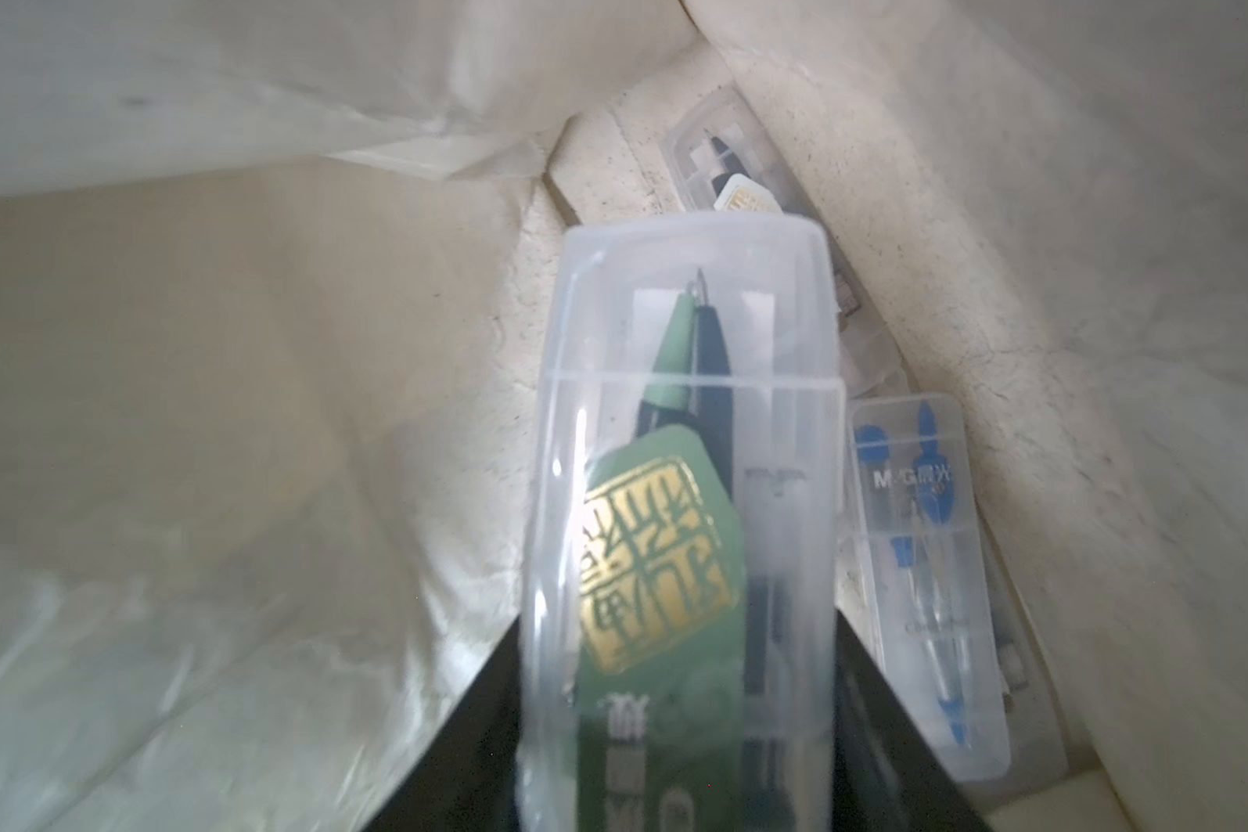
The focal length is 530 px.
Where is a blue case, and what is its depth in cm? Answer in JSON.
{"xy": [927, 568], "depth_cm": 19.4}
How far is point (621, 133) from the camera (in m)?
0.23
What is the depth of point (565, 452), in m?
0.08
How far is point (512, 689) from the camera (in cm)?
8.0
